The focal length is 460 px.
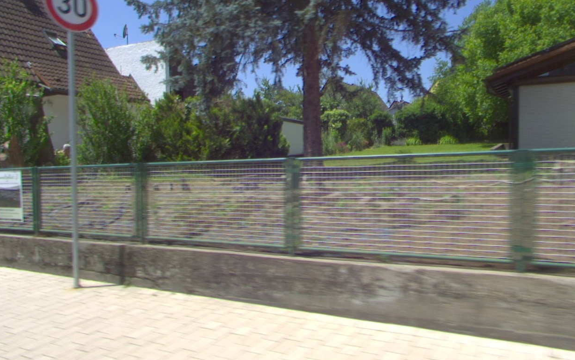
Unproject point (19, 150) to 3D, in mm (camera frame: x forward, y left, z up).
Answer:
(9892, 5592, 597)

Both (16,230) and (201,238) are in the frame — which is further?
(16,230)

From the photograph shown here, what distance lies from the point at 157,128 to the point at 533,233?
1208 centimetres

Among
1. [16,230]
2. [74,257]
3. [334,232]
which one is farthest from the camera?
[16,230]

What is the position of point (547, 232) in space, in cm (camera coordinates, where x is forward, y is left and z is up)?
(400, -235, -46)

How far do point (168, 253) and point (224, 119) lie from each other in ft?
34.0

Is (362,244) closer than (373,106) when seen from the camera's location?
Yes

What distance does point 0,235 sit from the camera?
687 cm

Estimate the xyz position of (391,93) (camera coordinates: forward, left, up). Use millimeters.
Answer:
(14552, -3373, 2689)

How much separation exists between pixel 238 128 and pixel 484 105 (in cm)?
1605

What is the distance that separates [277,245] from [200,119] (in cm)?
1093

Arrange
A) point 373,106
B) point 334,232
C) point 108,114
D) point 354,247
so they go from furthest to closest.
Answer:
point 373,106
point 108,114
point 334,232
point 354,247

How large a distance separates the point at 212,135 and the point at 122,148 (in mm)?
2657

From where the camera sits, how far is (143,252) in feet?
17.4

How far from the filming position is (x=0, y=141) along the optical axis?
1133 centimetres

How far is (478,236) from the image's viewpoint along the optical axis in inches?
143

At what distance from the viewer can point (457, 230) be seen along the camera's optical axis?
14.2 feet

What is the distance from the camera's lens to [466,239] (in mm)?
3977

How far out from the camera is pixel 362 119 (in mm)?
36306

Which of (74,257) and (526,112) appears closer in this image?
(74,257)

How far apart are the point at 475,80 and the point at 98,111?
65.5 feet

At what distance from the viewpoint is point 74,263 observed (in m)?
5.87

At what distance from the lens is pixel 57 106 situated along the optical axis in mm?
17578
